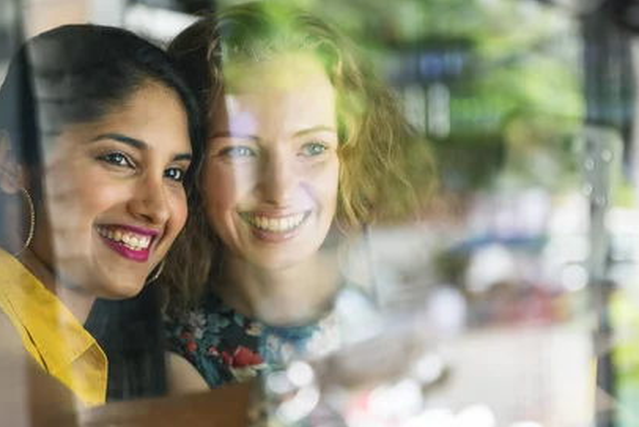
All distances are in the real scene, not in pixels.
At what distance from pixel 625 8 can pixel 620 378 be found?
1616 millimetres

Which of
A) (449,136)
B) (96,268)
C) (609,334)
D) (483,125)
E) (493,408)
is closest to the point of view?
(96,268)

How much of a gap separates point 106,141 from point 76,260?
0.41ft

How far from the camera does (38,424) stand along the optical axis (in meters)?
1.21

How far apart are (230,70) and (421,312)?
196cm

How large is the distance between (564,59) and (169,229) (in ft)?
10.7

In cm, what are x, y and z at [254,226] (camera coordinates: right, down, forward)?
(-7, 1, 125)

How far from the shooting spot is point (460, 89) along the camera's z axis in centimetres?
368

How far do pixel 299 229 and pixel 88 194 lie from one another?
247mm

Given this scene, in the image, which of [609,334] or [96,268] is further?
[609,334]

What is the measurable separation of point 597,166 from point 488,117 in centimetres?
159

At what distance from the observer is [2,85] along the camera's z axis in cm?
125

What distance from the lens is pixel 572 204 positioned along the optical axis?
134 inches

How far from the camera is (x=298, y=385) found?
1445 mm

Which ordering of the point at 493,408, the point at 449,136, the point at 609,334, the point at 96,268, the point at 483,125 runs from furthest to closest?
the point at 483,125
the point at 493,408
the point at 609,334
the point at 449,136
the point at 96,268

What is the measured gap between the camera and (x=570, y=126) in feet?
11.8

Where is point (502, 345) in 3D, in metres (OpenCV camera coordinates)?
(0.65, 0.47, 4.14)

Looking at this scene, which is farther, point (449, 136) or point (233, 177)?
point (449, 136)

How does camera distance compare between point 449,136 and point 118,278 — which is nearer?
point 118,278

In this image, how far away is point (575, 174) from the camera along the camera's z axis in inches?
125

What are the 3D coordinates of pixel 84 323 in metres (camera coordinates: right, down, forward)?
(-0.24, 0.11, 1.17)

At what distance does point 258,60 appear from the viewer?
4.16 feet

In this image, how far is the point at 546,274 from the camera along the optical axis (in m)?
4.58
